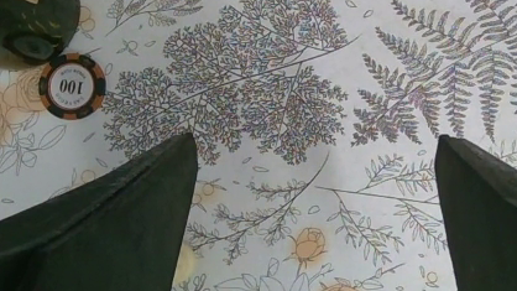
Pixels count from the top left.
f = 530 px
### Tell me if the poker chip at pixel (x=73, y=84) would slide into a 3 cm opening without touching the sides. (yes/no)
No

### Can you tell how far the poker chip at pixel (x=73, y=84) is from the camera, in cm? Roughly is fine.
31 cm

